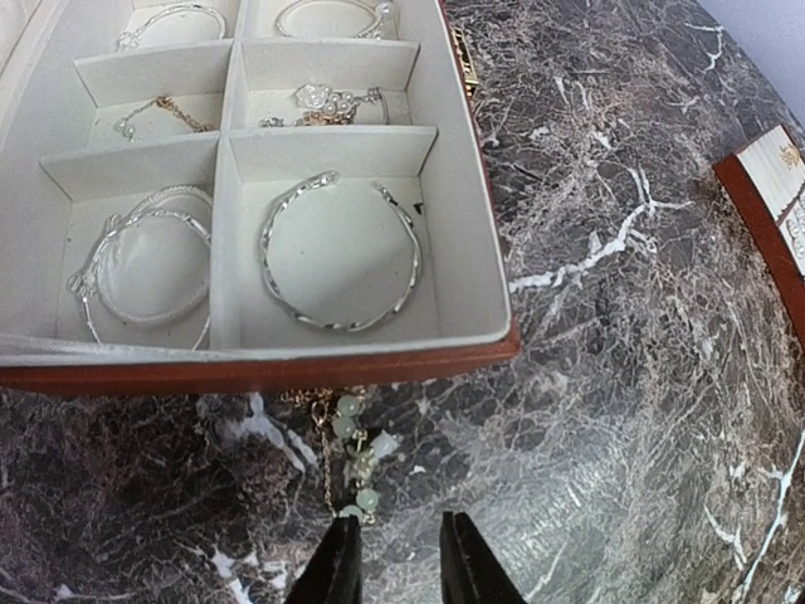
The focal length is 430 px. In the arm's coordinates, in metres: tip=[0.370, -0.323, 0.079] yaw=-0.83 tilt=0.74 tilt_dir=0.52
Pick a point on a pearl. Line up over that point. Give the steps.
Pearl: pixel (367, 497)
Where the gripper would land: (368, 496)
Offset right in the image ~ -0.001 m
Offset up in the image ~ -0.001 m
Image right, in the arm's axes = (cos(yaw), sin(yaw)) = (cos(-0.83), sin(-0.83)) = (0.675, -0.738)
Image up, in the arm's axes = (-sin(yaw), cos(yaw)) = (0.738, 0.675)
Move = offset right * image right + offset up * image up = -0.001 * (0.675, -0.738) + (-0.001) * (0.738, 0.675) = (-0.001, 0.000) m
New position = tip + move = (0.370, -0.323) + (-0.001, 0.000) = (0.369, -0.323) m
Distance to move = sqrt((-0.001)**2 + 0.000**2) = 0.001 m
Lined up already (within 0.02 m)? 0.001 < 0.02, so yes
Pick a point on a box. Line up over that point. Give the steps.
Box: pixel (71, 173)
Where the gripper would land: (368, 496)
Offset right in the image ~ -0.127 m
Offset up in the image ~ 0.116 m
Image right, in the arm's axes = (cos(yaw), sin(yaw)) = (cos(-0.83), sin(-0.83)) = (0.675, -0.738)
Image up, in the arm's axes = (-sin(yaw), cos(yaw)) = (0.738, 0.675)
Move = offset right * image right + offset up * image up = -0.127 * (0.675, -0.738) + 0.116 * (0.738, 0.675) = (0.000, 0.172) m
New position = tip + move = (0.370, -0.323) + (0.000, 0.172) = (0.370, -0.151) m
Distance to move = sqrt(0.000**2 + 0.172**2) = 0.172 m
Lined up already (within 0.02 m)? 0.172 >= 0.02, so no
